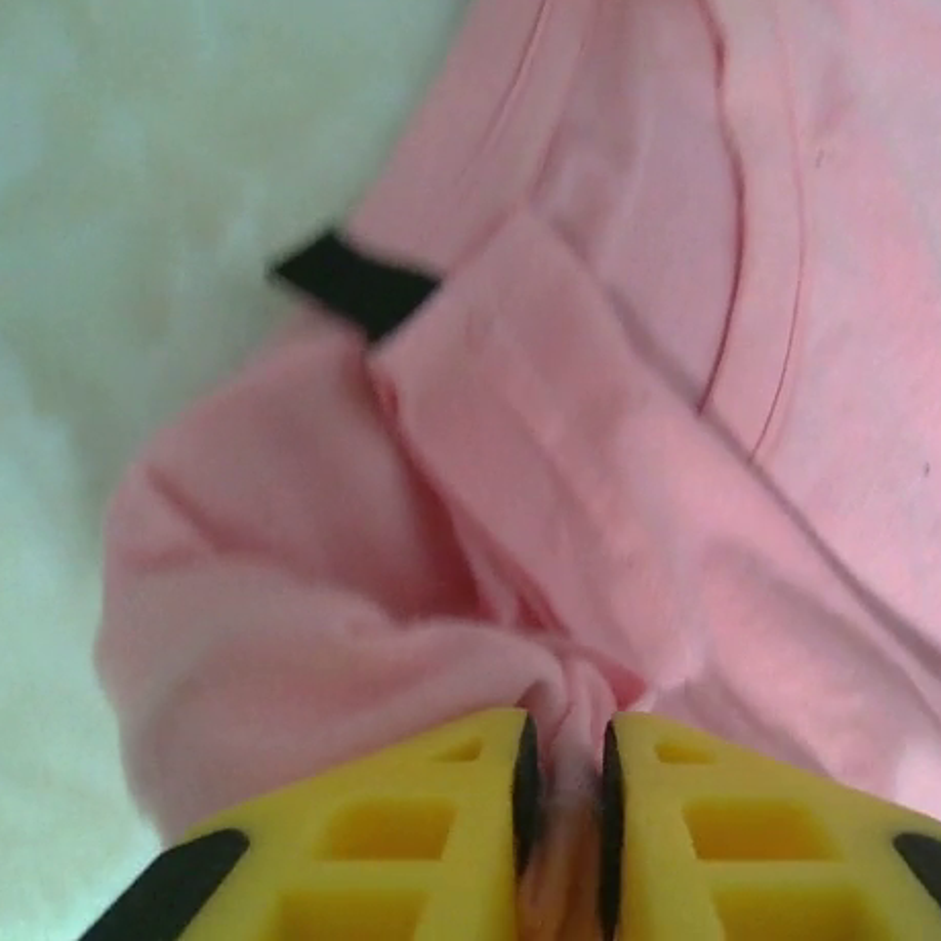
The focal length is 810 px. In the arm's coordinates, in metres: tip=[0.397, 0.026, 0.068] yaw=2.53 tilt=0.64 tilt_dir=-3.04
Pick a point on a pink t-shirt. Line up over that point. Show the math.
Pink t-shirt: pixel (794, 427)
Going straight down, the gripper lands at: (463, 670)
Offset right in the picture ≈ 0.088 m
Offset up in the picture ≈ 0.036 m
Picture right, in the arm's axes = (cos(yaw), sin(yaw)) = (cos(2.53), sin(2.53)) = (-0.819, 0.574)
Picture up, in the arm's axes = (-sin(yaw), cos(yaw)) = (-0.574, -0.819)
Move = offset right × picture right + offset up × picture up = 0.088 × (-0.819, 0.574) + 0.036 × (-0.574, -0.819) = (-0.093, 0.021) m
Goal = tip + move = (0.397, 0.026) + (-0.093, 0.021) = (0.304, 0.047) m
Distance to move = √((-0.093)² + 0.021²) = 0.095 m
Lined up before moving (within 0.02 m)? 0.095 ≥ 0.02, so no
